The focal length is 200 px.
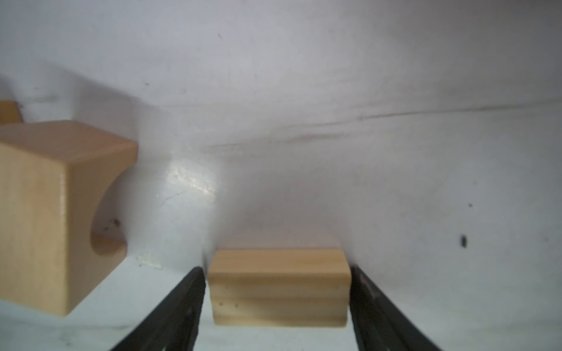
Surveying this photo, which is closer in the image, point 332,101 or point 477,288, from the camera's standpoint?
point 332,101

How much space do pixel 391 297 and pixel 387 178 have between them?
61 millimetres

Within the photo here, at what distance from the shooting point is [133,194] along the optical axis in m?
0.090

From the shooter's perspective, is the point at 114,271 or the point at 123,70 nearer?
the point at 123,70

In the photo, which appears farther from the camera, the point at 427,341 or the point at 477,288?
the point at 477,288

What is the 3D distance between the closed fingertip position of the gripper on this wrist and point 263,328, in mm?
38

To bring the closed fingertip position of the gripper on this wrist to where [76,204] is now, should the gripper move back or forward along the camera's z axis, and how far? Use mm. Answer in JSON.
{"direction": "back", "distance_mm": 32}

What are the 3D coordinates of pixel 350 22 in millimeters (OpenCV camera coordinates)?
(26, -46, 68)

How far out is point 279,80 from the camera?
7.4 centimetres

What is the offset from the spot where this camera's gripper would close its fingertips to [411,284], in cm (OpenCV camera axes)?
(6.9, 0.4, 0.2)

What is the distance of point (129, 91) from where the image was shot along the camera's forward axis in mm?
77

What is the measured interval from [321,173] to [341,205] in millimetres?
17

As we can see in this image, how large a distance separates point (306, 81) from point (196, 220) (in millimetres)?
74

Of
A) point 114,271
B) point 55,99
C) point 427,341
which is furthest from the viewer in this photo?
point 114,271

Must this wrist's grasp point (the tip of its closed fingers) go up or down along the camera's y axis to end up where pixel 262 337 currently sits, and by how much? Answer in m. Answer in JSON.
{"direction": "down", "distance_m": 0.040}

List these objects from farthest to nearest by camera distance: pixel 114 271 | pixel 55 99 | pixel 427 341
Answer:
1. pixel 114 271
2. pixel 55 99
3. pixel 427 341

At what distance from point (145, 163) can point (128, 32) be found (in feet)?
0.153

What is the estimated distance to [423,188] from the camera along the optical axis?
0.272 feet

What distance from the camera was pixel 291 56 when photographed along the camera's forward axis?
7.1cm

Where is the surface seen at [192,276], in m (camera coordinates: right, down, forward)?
(-0.036, 0.045, 0.085)

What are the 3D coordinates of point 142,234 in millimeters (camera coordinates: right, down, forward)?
(-64, 31, 95)

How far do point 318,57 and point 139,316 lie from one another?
0.153 meters

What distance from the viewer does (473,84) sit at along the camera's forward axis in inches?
2.81

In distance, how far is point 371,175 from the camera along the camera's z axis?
8.2 cm

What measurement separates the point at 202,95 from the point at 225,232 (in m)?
0.058

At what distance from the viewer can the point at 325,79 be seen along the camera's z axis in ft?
0.240

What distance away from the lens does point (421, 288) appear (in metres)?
0.097
